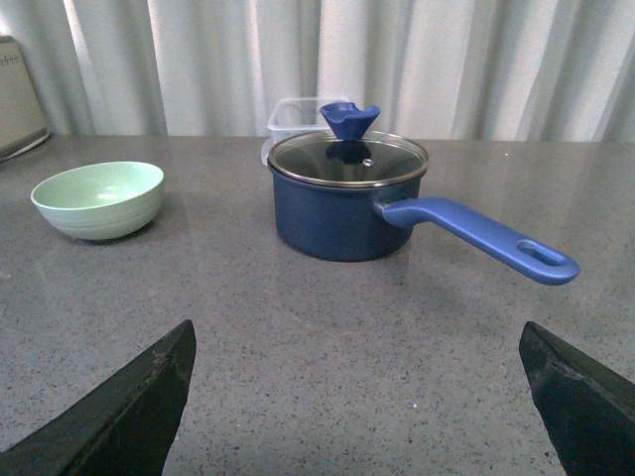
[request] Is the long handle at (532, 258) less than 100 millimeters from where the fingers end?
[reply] no
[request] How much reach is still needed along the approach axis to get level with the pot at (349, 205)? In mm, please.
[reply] 253 millimeters
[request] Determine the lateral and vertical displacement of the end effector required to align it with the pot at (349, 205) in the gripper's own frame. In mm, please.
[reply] right 20 millimeters; down 81 millimeters
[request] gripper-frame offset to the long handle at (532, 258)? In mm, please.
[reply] right 120 millimeters; down 56 millimeters; forward 123 millimeters
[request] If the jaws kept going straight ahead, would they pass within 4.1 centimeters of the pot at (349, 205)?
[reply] no
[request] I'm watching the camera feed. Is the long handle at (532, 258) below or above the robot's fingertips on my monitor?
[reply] above
